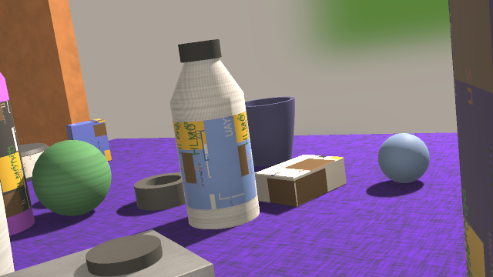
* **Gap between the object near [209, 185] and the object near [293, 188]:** 1.2 centimeters
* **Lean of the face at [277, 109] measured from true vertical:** 6°
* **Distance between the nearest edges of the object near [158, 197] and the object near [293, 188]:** 6.2 centimeters
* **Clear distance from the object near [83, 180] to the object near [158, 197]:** 2.0 centimeters
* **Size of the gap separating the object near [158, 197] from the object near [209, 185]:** 3.3 centimeters
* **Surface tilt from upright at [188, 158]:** 0°
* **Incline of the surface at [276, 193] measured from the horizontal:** 90°
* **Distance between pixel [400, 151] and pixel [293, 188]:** 8.7 centimeters
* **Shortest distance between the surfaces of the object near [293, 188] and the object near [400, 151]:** 2.8 centimeters
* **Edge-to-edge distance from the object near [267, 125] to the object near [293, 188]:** 6.9 centimeters
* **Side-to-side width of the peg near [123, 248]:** 4.1 centimeters
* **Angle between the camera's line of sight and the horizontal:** 10°
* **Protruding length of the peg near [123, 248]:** 0.7 centimeters
